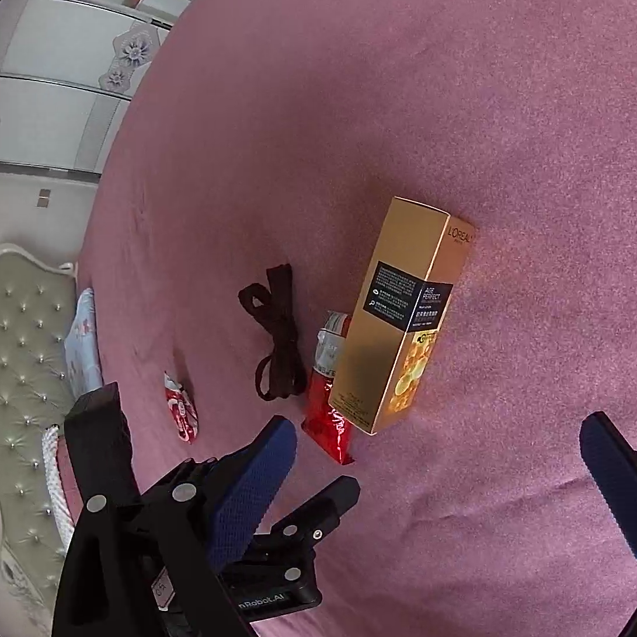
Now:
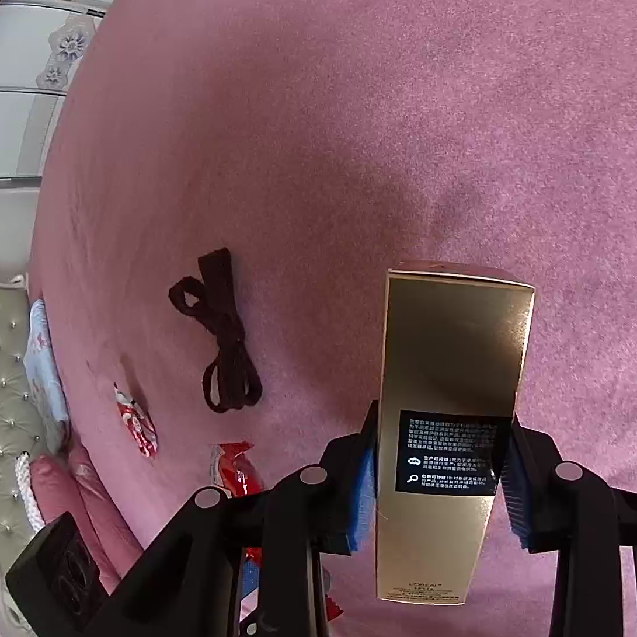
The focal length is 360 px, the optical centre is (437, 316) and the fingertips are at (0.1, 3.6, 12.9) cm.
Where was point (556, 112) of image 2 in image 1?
[554, 174]
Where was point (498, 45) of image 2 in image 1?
[513, 117]
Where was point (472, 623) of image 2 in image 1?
[461, 616]
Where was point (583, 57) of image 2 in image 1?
[579, 126]
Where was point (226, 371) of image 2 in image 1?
[277, 365]
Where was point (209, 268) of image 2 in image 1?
[275, 278]
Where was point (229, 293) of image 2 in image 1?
[289, 300]
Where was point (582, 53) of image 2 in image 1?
[578, 123]
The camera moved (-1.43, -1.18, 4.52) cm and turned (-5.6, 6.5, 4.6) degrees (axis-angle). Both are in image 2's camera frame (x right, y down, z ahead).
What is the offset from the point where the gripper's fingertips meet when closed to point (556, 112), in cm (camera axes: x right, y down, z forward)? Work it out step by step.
Match in image 1: (554, 174)
Lens distortion: too large to triangulate
Depth by eye: about 13.0 cm
Right of the camera: about 5.1 cm
Down from the camera: about -8.7 cm
From the fingertips = (right, down, depth) - fingertips = (5.1, -8.7, 13.0) - (0.1, 3.6, 12.9) = (5.0, -12.3, 0.1) cm
If I closed now, would that point be between the fingertips? no
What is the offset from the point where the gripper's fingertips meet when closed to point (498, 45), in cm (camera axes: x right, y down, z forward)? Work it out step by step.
Match in image 1: (513, 117)
Lens distortion: too large to triangulate
Depth by eye: about 13.1 cm
Right of the camera: about 2.9 cm
Down from the camera: about -12.6 cm
From the fingertips = (right, down, depth) - fingertips = (2.9, -12.6, 13.1) - (0.1, 3.6, 12.9) = (2.8, -16.2, 0.2) cm
If I closed now, would that point be between the fingertips? no
